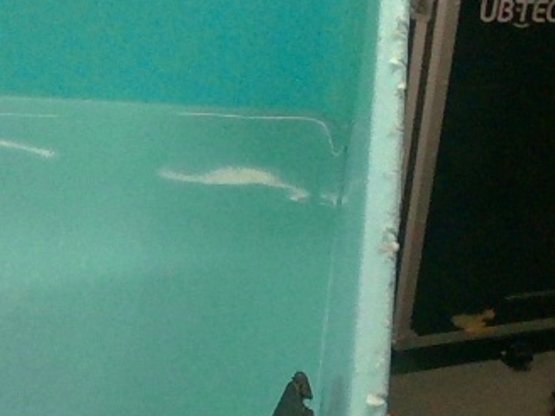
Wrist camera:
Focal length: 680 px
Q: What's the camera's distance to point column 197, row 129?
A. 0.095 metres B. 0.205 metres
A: B
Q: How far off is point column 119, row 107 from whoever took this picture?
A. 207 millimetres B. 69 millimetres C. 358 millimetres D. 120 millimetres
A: A
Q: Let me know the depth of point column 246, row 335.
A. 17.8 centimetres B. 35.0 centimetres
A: A
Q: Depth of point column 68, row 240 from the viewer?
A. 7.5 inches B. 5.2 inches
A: A
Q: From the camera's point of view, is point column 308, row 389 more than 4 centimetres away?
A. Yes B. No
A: A
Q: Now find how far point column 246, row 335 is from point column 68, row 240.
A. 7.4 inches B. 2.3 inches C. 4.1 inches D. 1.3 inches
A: B
